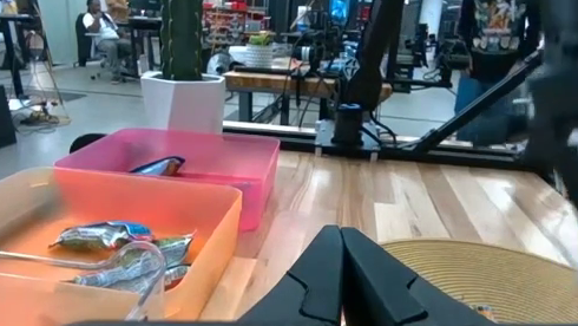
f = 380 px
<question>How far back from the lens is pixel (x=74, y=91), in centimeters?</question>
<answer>443.7 centimeters.</answer>
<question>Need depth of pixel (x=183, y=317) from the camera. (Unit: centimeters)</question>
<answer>29.3 centimeters.</answer>
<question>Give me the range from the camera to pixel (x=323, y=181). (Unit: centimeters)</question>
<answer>62.1 centimeters.</answer>
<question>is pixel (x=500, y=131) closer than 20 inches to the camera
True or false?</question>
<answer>True.</answer>
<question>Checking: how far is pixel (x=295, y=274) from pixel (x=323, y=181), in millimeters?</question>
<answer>551 millimeters.</answer>
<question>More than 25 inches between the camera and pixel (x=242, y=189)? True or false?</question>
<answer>False.</answer>
